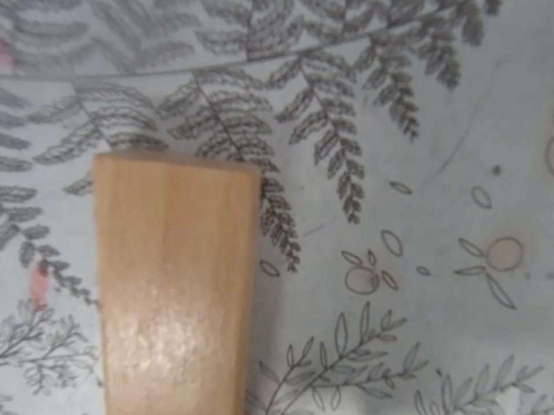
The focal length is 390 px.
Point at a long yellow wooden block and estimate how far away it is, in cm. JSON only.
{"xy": [176, 209], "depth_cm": 7.2}
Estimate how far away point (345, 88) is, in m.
0.081
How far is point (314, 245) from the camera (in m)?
0.091
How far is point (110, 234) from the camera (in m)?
0.074
